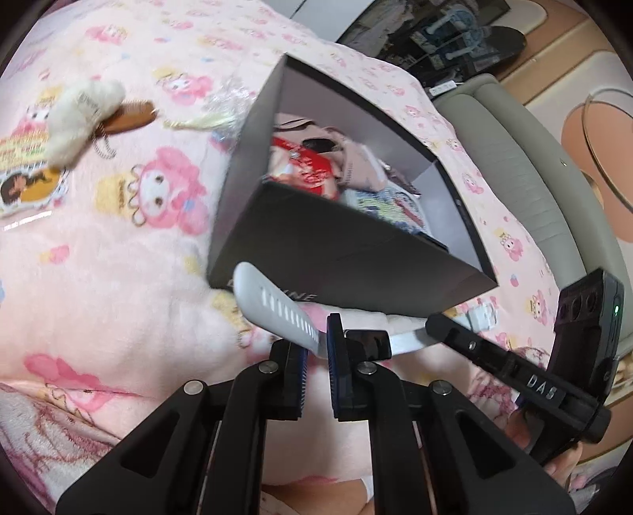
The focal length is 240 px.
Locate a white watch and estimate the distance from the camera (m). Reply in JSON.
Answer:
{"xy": [277, 313], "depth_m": 0.082}

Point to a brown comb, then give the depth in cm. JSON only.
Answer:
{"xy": [131, 117], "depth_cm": 15.9}

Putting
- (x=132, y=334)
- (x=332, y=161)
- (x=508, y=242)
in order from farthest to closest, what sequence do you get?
1. (x=508, y=242)
2. (x=332, y=161)
3. (x=132, y=334)

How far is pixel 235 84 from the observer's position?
0.896 ft

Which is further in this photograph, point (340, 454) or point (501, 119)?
point (501, 119)

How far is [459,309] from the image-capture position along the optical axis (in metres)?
0.331

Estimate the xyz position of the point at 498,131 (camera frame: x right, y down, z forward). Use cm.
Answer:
(88.8, -61.8, 80.4)

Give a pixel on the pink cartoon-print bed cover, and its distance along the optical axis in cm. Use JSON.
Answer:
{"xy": [119, 246], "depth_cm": 12.7}

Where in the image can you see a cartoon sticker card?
(28, 190)

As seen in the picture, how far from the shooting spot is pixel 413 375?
0.211 metres

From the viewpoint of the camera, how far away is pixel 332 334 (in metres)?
0.109

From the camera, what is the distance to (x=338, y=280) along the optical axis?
170 millimetres

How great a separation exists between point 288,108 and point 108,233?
0.823 ft

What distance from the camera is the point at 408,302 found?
8.76 inches

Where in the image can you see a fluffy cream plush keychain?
(83, 119)

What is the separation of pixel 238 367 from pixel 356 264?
9.9 cm

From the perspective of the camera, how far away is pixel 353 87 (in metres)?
0.584

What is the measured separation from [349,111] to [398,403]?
0.325 m

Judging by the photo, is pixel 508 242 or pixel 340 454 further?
pixel 508 242

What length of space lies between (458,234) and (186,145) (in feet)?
1.180

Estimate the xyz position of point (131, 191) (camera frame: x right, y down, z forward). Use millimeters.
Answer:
(-143, -53, 145)

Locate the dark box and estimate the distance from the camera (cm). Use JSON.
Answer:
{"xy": [336, 254], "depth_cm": 14.3}

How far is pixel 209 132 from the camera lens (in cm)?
21.6
